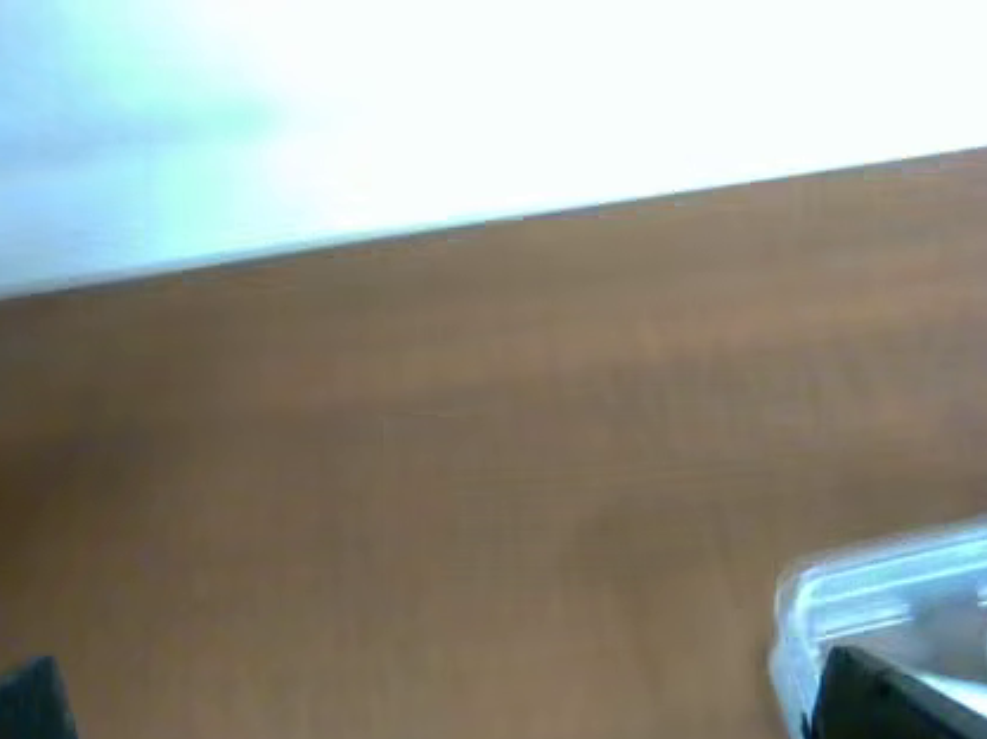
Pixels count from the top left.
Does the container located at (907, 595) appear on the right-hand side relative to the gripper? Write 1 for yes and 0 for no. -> 1
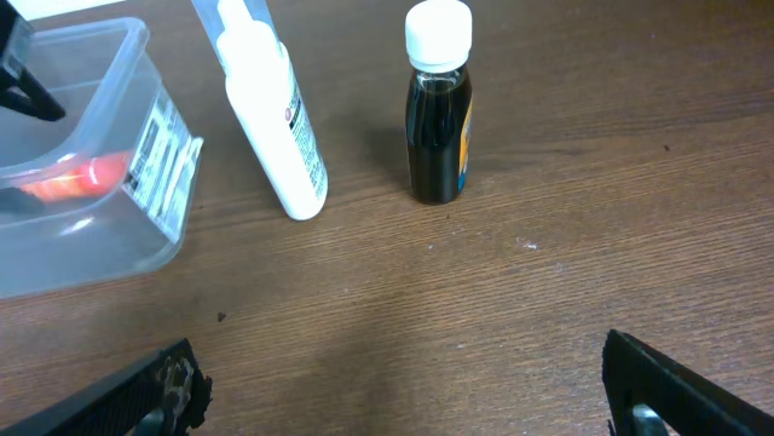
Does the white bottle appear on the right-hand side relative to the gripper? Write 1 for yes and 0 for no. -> 0
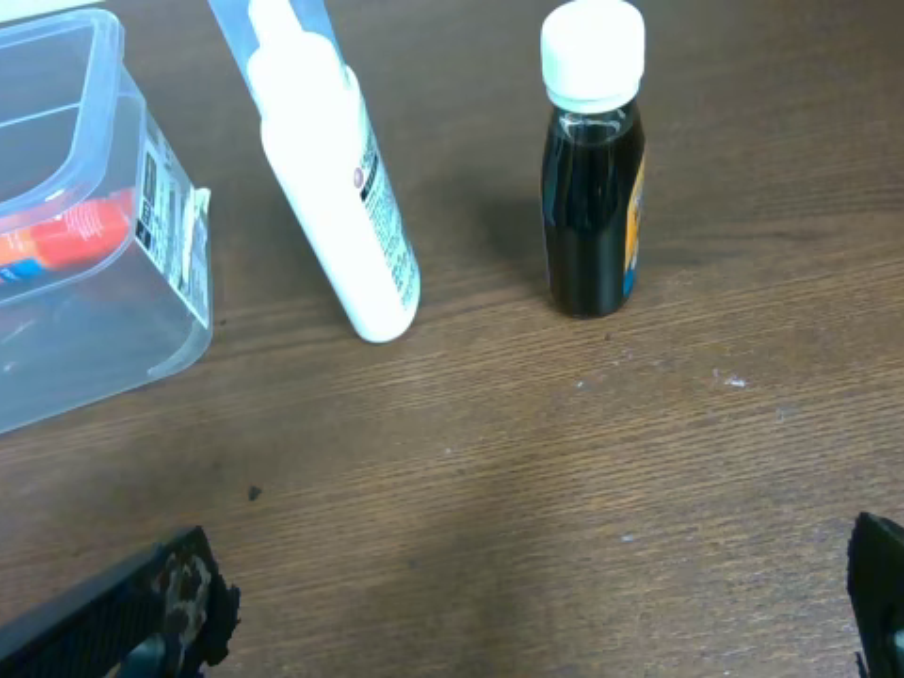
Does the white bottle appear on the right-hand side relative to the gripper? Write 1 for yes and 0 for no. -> 0
